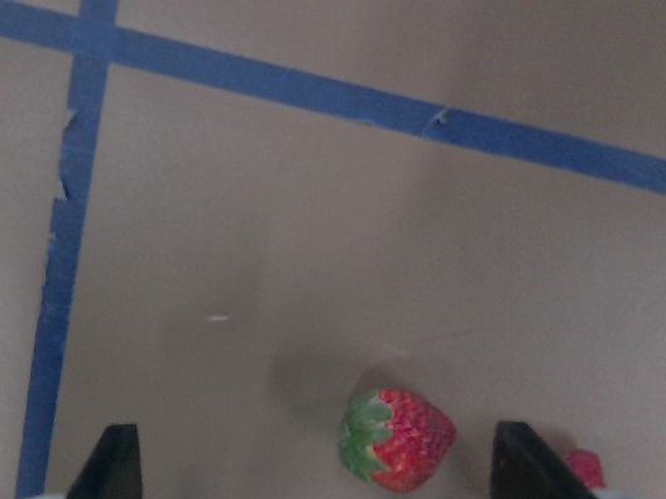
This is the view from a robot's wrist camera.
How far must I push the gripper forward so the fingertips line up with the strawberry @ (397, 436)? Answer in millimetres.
Estimated 14 mm.
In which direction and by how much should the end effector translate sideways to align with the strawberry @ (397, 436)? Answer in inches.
About 1.0 in to the right, I think.
